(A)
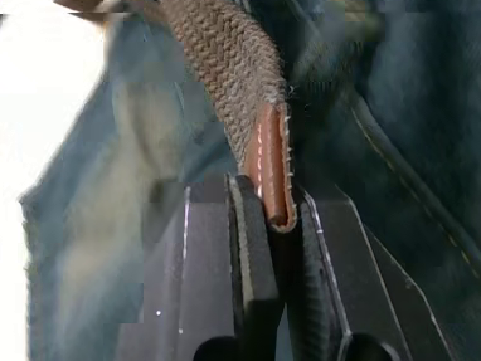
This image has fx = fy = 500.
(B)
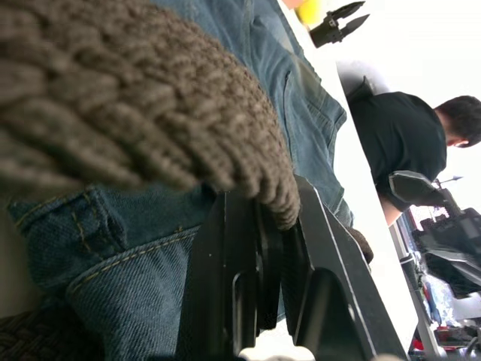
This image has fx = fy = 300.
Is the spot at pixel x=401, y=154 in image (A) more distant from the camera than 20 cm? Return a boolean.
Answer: False
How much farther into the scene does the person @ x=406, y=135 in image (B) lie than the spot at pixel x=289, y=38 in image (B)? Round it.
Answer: The extra depth of the person @ x=406, y=135 in image (B) over the spot at pixel x=289, y=38 in image (B) is 52 cm.
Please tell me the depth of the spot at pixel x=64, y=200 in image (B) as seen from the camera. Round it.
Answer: The range from the camera to the spot at pixel x=64, y=200 in image (B) is 10 cm.
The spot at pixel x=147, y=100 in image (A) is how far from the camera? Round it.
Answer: The spot at pixel x=147, y=100 in image (A) has a depth from the camera of 29 cm.
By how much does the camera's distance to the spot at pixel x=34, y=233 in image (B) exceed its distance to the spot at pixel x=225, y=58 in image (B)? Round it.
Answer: The depth offset of the spot at pixel x=34, y=233 in image (B) relative to the spot at pixel x=225, y=58 in image (B) is 3 cm.
